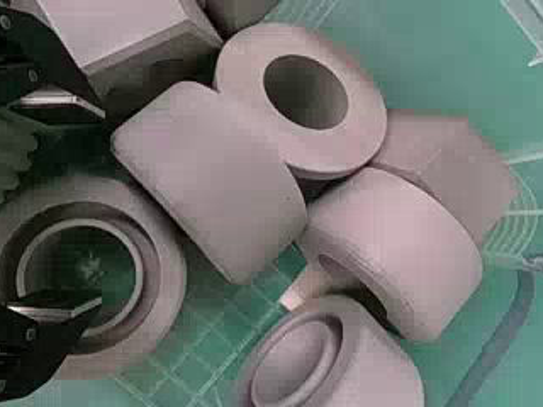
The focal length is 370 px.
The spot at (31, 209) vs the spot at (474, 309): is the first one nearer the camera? yes
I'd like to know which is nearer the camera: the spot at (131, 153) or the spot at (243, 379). the spot at (131, 153)
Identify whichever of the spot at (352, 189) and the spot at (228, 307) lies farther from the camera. the spot at (228, 307)
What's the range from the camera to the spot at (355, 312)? about 0.192 m
